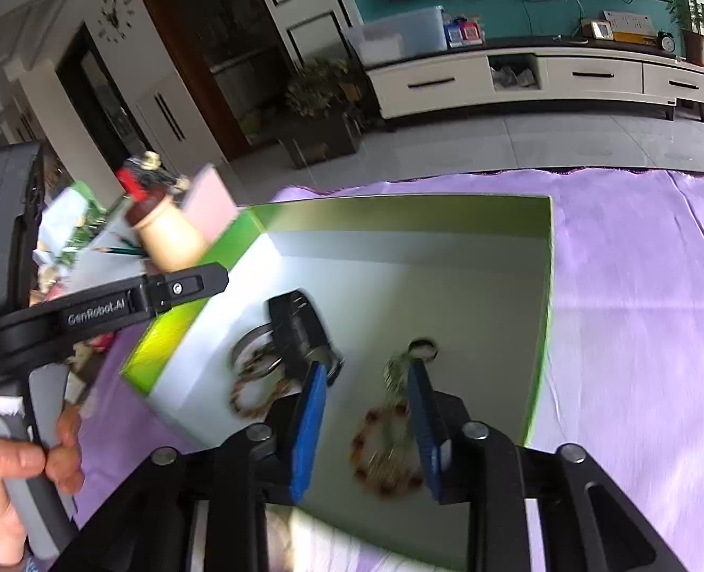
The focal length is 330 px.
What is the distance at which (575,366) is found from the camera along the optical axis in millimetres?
168

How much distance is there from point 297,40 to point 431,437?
2.17 metres

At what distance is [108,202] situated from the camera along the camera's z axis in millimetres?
2853

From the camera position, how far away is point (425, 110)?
4.868 feet

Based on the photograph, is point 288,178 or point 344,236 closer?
point 344,236

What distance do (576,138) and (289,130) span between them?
1417 mm

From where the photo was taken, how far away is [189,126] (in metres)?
2.26

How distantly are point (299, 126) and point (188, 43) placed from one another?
151.7 centimetres

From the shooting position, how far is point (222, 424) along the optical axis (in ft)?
0.77

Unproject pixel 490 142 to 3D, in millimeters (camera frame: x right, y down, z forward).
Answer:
(606, -641, 1262)

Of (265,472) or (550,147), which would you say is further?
(550,147)

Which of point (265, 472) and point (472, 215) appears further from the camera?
point (472, 215)

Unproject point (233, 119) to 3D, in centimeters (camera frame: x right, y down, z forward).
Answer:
(-102.5, -141.3, 240.9)

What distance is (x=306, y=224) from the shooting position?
29.9cm

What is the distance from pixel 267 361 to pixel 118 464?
21.5 centimetres

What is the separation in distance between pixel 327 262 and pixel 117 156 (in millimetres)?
3961

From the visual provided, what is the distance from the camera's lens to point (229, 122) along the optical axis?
237.3 centimetres

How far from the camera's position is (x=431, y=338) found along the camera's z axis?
22.4 cm

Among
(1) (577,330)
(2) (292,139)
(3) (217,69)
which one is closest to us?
(1) (577,330)

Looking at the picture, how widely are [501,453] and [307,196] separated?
414 mm

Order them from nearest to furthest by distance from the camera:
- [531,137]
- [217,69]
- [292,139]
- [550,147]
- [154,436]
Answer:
1. [154,436]
2. [550,147]
3. [531,137]
4. [292,139]
5. [217,69]

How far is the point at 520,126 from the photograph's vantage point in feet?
4.20

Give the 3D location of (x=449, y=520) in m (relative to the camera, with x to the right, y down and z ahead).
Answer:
(0.051, 0.126, 0.137)
